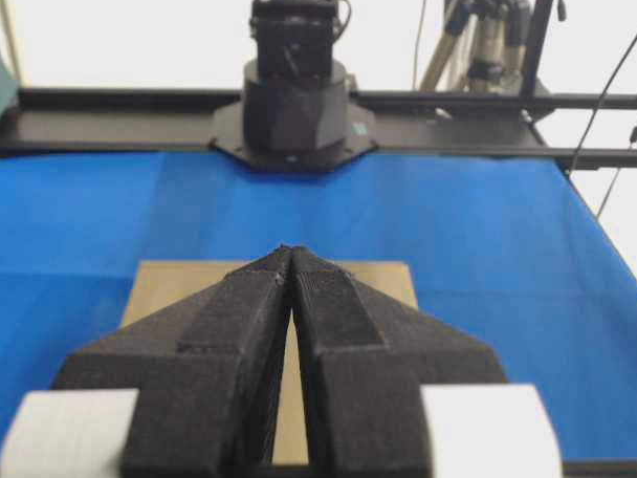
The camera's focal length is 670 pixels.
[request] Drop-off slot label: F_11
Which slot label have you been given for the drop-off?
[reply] The drop-off slot label is F_11.
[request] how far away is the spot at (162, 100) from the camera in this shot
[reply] About 109.9 centimeters.
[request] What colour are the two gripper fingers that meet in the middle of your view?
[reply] Dark grey or black
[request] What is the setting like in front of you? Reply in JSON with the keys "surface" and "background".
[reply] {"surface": "flat blue surface with a tan rectangle on it", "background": "dark horizontal bars and a dark robot-like base against a white backdrop"}
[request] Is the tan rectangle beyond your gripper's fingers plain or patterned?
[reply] Plain
